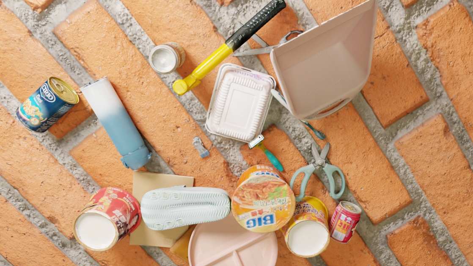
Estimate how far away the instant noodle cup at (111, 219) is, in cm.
94.1
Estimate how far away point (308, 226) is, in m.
0.93
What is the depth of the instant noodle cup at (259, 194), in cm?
94.8
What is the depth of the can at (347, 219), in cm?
101.5
